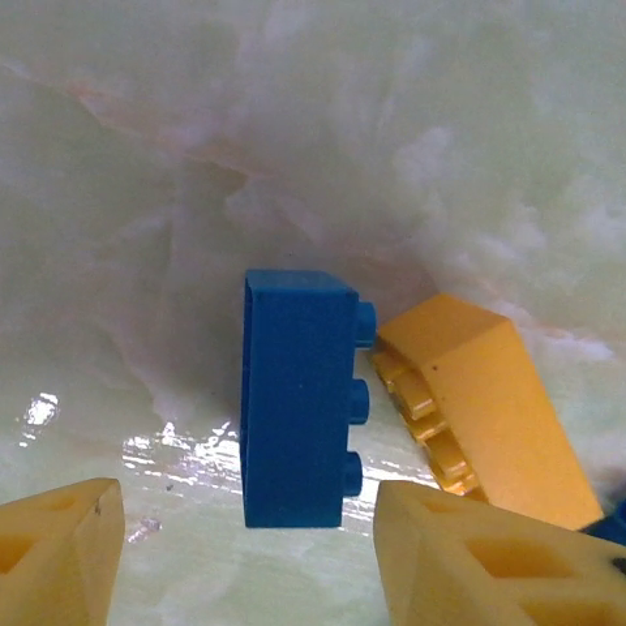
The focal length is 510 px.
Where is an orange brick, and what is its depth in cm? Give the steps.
Pixel: (484, 411)
Endpoints: (427, 452), (546, 393)
Span in pixels = √((546 - 427)² + (452 - 393)²) = 133 px
Real span ≈ 2.6 cm
Distance from the camera = focal length × real span / span in pixels = 510 × 2.6 / 133 = 10.0 cm
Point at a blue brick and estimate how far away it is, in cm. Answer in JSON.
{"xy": [301, 417], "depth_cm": 9.6}
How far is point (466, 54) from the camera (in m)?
0.115
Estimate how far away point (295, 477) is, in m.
0.098
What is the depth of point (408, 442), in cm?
13.2
